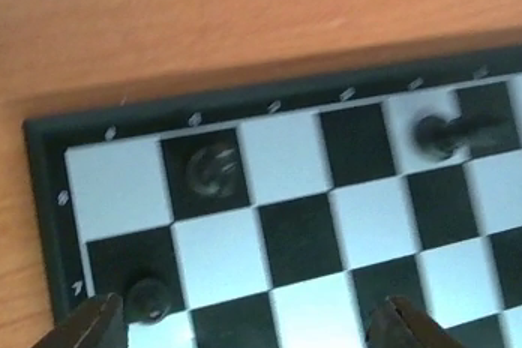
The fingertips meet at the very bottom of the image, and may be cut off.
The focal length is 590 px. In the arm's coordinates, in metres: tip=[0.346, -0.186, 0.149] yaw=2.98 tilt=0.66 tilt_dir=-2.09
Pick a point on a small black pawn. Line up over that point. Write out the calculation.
Small black pawn: pixel (147, 305)
Going straight down, the gripper lands at: (160, 276)
Offset right in the image ≈ -0.004 m
Offset up in the image ≈ -0.010 m
Image right, in the arm's axes = (cos(yaw), sin(yaw)) = (cos(2.98), sin(2.98)) = (-0.987, 0.161)
Image up, in the arm's axes = (-sin(yaw), cos(yaw)) = (-0.161, -0.987)
Move = offset right × image right + offset up × image up = -0.004 × (-0.987, 0.161) + (-0.010) × (-0.161, -0.987) = (0.006, 0.009) m
New position = tip + move = (0.346, -0.186) + (0.006, 0.009) = (0.352, -0.177) m
Length of the move = √(0.006² + 0.009²) = 0.011 m
Already lined up (within 0.02 m)? 0.011 < 0.02, so yes
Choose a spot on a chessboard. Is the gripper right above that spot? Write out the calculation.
Chessboard: pixel (491, 186)
Going straight down, the gripper lands at: (160, 276)
Offset right in the image ≈ 0.138 m
Offset up in the image ≈ 0.034 m
Image right, in the arm's axes = (cos(yaw), sin(yaw)) = (cos(2.98), sin(2.98)) = (-0.987, 0.161)
Image up, in the arm's axes = (-sin(yaw), cos(yaw)) = (-0.161, -0.987)
Move = offset right × image right + offset up × image up = 0.138 × (-0.987, 0.161) + 0.034 × (-0.161, -0.987) = (-0.142, -0.011) m
New position = tip + move = (0.346, -0.186) + (-0.142, -0.011) = (0.204, -0.197) m
Length of the move = √((-0.142)² + (-0.011)²) = 0.142 m
Lined up (within 0.02 m)? 0.142 ≥ 0.02, so no
